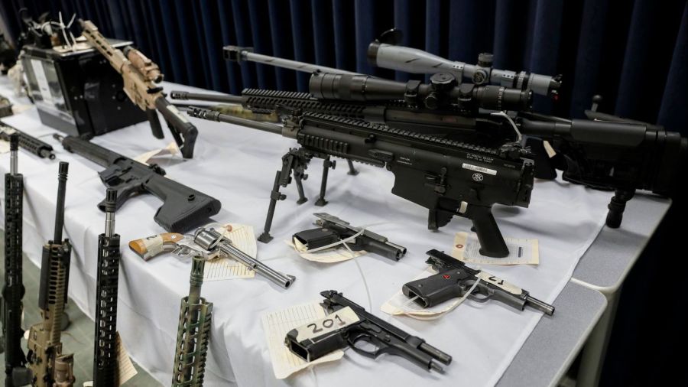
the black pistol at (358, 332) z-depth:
34 inches.
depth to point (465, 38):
51 inches.
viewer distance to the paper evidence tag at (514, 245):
41 inches.
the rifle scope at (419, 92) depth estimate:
40 inches.
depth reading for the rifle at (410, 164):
41 inches.
